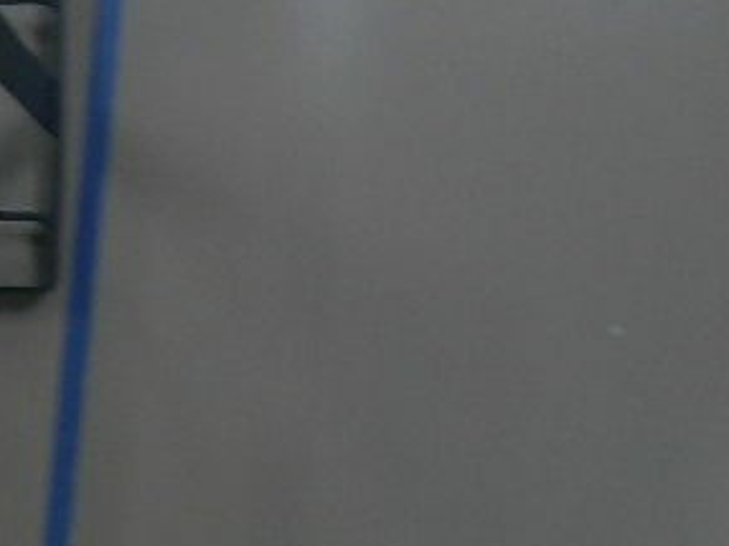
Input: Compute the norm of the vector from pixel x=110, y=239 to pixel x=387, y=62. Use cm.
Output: 12.1 cm
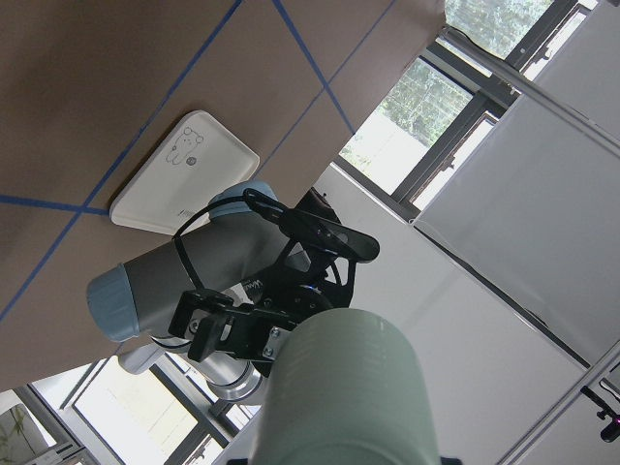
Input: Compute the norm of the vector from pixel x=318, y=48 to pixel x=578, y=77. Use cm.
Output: 178.8 cm
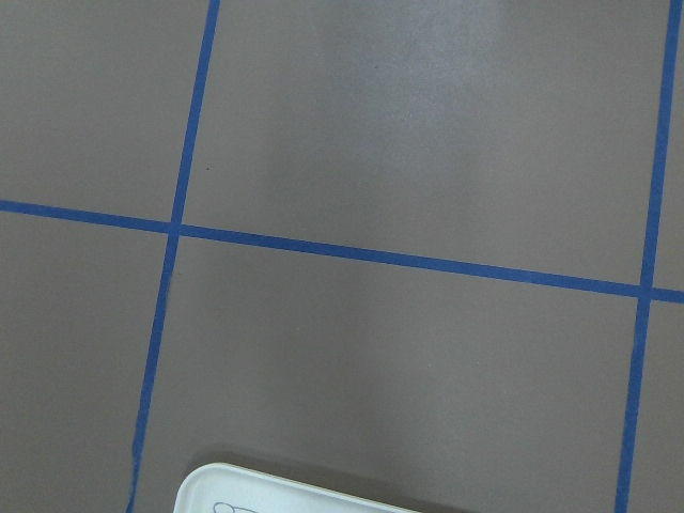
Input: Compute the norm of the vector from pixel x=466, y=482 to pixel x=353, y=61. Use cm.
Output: 37.1 cm
